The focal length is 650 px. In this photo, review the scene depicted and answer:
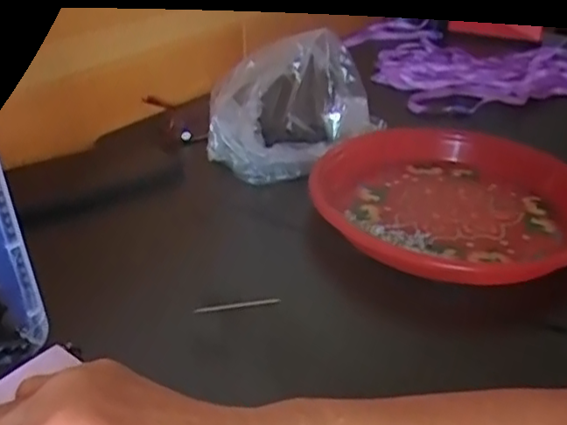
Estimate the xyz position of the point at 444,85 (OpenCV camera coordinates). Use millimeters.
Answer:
(201, -159, 803)

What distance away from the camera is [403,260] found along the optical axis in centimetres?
45.8

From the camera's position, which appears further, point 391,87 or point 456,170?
point 391,87

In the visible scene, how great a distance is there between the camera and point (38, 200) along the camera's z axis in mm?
667

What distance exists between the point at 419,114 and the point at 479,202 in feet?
0.721

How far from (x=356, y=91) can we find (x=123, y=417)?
1.478ft

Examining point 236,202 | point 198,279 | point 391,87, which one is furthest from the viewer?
point 391,87

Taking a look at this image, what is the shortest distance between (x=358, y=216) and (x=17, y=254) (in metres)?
0.270

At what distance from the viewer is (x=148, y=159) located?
24.21 inches

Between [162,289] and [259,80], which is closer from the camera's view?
[259,80]

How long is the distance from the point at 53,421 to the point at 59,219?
498 mm

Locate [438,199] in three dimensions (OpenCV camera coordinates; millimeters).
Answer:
(136, -11, 562)

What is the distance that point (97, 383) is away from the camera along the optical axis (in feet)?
0.731

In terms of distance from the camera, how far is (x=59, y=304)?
0.709 meters

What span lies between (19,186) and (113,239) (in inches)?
4.38

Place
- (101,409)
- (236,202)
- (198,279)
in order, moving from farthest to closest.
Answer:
(198,279) > (236,202) > (101,409)

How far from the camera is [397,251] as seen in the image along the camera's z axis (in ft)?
1.493

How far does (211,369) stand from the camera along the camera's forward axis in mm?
689

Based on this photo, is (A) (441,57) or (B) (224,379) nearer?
(B) (224,379)

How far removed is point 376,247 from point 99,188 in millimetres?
306

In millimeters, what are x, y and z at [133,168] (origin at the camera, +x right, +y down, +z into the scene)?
(-143, -42, 620)

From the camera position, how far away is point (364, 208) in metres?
0.543

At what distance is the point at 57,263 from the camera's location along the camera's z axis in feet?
2.276
